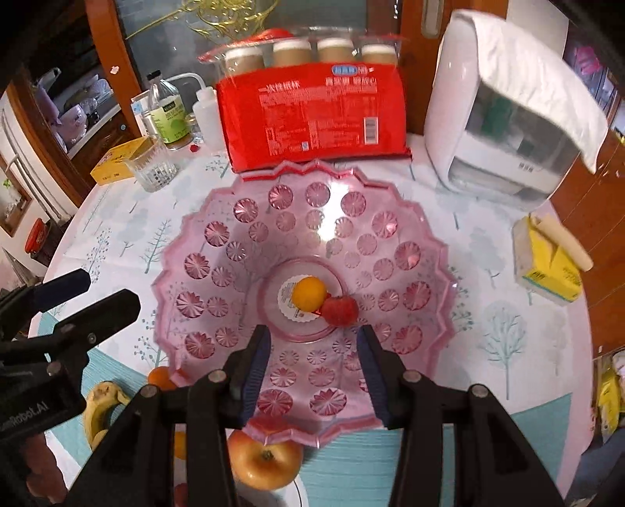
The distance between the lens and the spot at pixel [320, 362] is 21.0 centimeters.
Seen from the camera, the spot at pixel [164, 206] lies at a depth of 33.7 centimeters.
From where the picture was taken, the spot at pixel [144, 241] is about 30.5 centimeters away.
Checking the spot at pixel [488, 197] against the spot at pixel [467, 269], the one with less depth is the spot at pixel [467, 269].
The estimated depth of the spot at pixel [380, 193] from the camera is 24.4 centimeters.
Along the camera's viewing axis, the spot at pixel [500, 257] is 26.9 centimeters out.
